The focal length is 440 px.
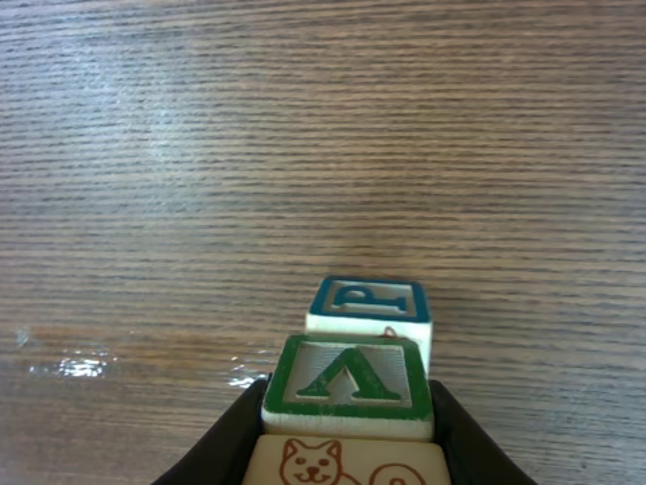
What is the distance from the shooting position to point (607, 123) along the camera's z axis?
0.360 ft

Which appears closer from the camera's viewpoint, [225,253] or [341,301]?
[341,301]

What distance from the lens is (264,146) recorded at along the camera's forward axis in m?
0.126

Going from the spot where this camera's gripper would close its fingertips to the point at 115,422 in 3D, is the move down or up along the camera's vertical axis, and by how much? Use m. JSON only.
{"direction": "down", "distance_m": 0.028}

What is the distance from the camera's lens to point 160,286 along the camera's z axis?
0.141m

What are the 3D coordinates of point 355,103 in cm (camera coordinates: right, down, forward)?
(0.9, -3.8, 11.9)

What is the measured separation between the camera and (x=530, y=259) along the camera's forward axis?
12.1 centimetres

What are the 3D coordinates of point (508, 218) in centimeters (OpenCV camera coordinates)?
(5.2, -0.7, 11.9)

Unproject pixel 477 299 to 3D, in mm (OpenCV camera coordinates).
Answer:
(45, 17, 126)

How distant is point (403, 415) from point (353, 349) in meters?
0.020

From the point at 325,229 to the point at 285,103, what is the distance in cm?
3.7

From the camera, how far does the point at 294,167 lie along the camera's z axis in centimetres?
12.6

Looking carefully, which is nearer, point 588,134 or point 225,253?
point 588,134

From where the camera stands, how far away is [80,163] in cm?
13.6

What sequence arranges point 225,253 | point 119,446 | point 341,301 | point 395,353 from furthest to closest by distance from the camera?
1. point 119,446
2. point 225,253
3. point 341,301
4. point 395,353

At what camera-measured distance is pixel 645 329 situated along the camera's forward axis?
0.395ft

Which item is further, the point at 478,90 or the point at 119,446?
the point at 119,446

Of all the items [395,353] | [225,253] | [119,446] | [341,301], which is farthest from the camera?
[119,446]

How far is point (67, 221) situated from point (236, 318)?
61mm

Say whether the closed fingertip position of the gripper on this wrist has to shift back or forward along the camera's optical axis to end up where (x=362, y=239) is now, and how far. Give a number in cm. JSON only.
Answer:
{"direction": "forward", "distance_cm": 3.2}

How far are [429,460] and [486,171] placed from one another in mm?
78

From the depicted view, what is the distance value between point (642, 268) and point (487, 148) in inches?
2.19

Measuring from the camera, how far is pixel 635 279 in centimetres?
11.8

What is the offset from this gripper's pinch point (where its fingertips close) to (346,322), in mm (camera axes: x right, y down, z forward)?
(1, -16, 8)

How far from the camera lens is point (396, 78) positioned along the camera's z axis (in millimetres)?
116

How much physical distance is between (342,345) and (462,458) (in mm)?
37

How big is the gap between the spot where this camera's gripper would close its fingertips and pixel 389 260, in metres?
0.046
